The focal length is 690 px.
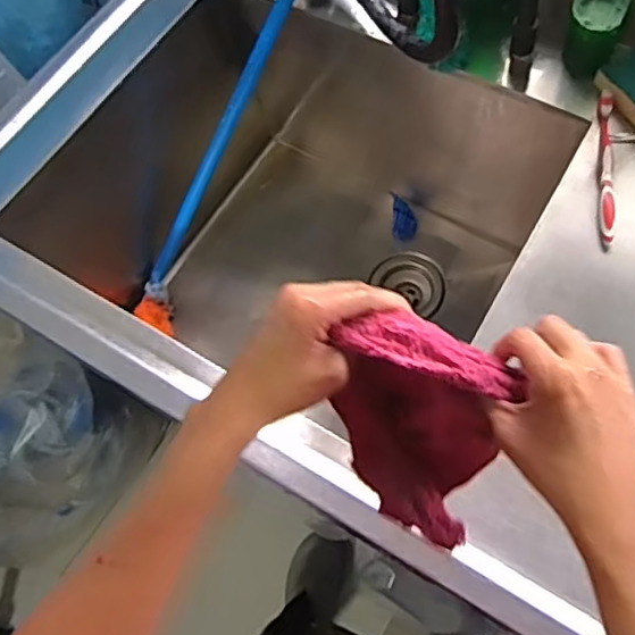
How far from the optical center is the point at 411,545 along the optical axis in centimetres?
57.9

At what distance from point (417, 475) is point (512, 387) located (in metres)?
0.10

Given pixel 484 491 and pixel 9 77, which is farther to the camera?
pixel 9 77

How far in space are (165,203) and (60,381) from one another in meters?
0.28

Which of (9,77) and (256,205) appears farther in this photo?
(256,205)

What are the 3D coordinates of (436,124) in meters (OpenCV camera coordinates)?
(0.199, -0.320, 1.088)

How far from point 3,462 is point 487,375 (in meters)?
0.77

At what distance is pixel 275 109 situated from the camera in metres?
1.11

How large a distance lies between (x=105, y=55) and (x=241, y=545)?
116.0 centimetres

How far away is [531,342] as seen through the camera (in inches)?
16.28

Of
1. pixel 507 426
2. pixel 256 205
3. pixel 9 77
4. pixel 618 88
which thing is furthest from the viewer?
pixel 256 205

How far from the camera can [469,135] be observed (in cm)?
105.1

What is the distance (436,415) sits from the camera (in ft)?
1.54

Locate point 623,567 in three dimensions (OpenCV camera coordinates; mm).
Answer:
(165, 132, 373)

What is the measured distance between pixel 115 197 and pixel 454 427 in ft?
2.20

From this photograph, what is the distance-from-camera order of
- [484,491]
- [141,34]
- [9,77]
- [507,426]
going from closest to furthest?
[507,426] → [484,491] → [141,34] → [9,77]

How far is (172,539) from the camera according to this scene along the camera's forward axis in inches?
17.66

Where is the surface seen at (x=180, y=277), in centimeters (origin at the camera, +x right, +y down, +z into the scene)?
(-21.3, -6.9, 111.6)

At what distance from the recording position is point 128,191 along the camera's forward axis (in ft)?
3.20

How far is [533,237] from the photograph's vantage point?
2.175 ft

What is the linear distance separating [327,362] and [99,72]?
56.7cm

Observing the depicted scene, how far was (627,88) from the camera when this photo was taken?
68.0 cm
